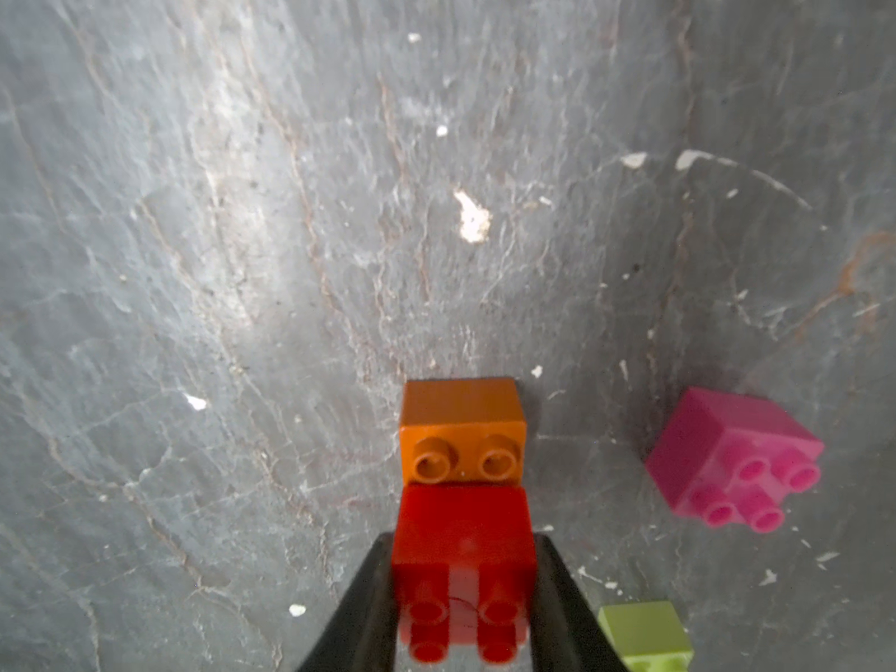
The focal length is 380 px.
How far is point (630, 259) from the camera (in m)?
0.10
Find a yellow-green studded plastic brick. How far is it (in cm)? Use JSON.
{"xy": [644, 634], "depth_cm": 15.8}
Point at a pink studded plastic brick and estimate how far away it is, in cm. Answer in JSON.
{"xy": [725, 442], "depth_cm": 10.2}
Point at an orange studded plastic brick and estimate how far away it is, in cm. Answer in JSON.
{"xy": [463, 407], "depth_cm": 9.6}
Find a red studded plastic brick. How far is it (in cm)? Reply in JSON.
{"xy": [463, 523], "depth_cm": 8.6}
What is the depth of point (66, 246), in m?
0.09
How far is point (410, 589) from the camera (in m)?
0.08
